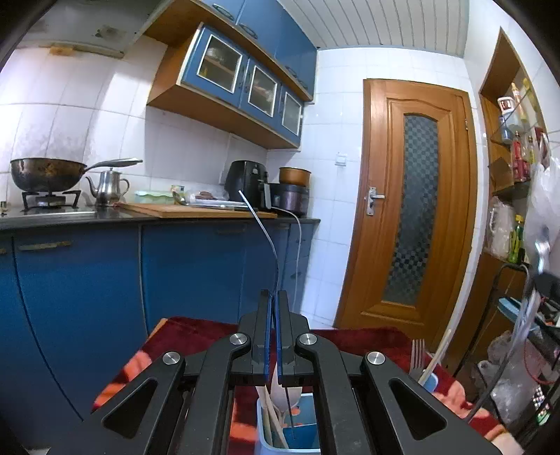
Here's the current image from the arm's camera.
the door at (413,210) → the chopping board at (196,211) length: 1.235 metres.
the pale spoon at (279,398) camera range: 0.141 metres.
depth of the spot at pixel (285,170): 1.407 metres.
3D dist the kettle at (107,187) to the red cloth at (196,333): 0.752 metres.
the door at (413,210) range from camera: 1.156 metres.
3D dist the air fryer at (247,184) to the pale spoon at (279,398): 1.098 metres.
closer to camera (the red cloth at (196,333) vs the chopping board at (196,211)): The red cloth.
